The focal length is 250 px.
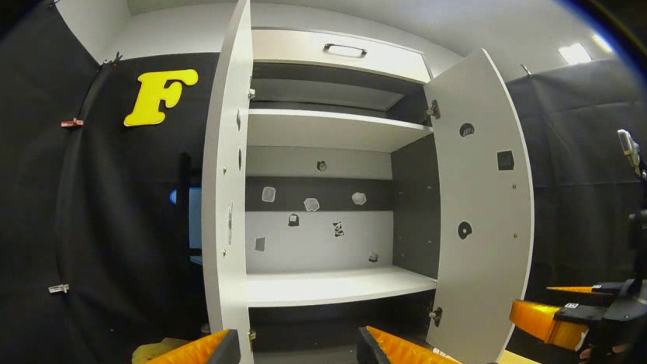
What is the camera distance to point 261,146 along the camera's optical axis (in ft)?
2.532

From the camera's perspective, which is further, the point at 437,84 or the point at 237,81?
the point at 437,84

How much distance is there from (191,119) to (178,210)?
1.367 ft

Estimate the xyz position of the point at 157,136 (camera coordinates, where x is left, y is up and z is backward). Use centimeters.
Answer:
(63.8, 22.8, -80.0)

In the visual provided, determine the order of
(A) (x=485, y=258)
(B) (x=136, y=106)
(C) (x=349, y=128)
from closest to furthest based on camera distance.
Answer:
(A) (x=485, y=258) < (C) (x=349, y=128) < (B) (x=136, y=106)

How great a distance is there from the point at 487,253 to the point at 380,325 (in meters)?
0.408

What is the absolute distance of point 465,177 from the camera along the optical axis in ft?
1.589

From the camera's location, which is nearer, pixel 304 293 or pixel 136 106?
pixel 304 293

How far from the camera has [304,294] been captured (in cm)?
46.1

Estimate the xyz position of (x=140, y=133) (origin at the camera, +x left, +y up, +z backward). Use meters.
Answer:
(0.708, 0.247, -0.774)

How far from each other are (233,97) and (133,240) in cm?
76.9

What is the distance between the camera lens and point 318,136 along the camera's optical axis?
0.708m

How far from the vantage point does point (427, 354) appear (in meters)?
0.090

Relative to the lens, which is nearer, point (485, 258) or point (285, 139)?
point (485, 258)

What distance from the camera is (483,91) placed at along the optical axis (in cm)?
41.1

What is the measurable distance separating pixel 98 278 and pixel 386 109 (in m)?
1.309

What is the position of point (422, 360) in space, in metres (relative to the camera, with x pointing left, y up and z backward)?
(-0.054, -0.097, -0.085)

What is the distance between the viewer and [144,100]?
2.616 feet

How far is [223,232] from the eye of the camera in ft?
0.802

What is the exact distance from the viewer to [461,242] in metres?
0.474

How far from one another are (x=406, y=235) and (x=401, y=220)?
63 mm

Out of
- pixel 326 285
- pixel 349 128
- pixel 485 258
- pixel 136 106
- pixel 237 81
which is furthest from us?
pixel 136 106

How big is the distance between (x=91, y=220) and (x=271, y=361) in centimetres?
83.6
